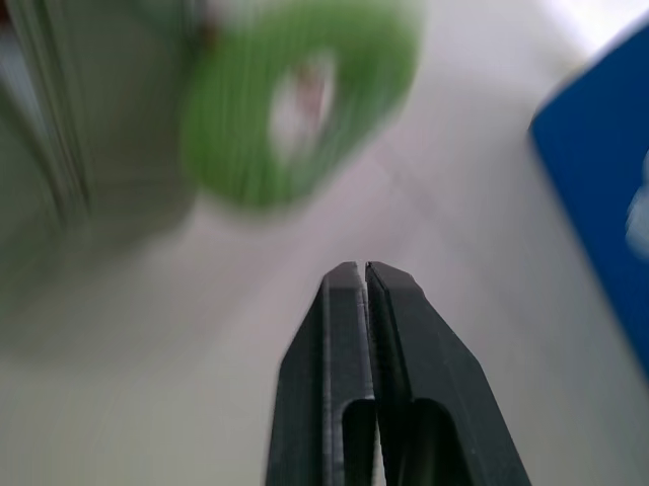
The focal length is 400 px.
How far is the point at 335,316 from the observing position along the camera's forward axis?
70 millimetres

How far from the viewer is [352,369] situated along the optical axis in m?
0.06

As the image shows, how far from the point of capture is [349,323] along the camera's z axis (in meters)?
0.07
